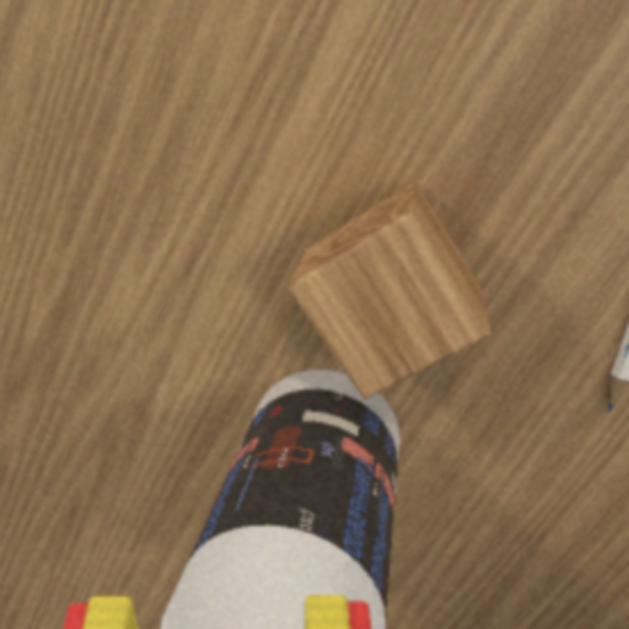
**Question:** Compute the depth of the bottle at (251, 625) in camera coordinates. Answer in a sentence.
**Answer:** The distance from the camera to the bottle at (251, 625) is 158 millimeters.

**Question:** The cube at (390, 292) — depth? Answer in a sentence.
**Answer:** Relative to the camera, the cube at (390, 292) sits at a depth of 206 millimeters.

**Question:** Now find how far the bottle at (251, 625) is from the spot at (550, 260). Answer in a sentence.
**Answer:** The Euclidean distance from the spot at (550, 260) to the bottle at (251, 625) measures 147 millimeters.

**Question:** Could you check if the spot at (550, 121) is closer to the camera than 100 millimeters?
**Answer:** no

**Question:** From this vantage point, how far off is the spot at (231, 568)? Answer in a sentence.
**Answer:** The spot at (231, 568) appears at a camera distance of 169 millimeters.

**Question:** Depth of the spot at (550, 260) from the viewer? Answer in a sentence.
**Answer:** The photo places the spot at (550, 260) at a depth of 238 millimeters.

